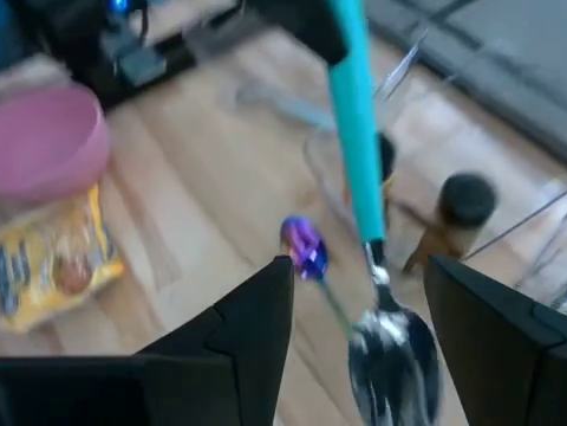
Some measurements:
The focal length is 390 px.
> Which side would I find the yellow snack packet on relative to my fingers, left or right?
left
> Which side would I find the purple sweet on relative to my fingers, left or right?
left
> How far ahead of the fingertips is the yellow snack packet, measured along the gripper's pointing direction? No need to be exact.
approx. 0.23 metres
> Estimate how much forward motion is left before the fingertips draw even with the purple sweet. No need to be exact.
approx. 0.25 metres
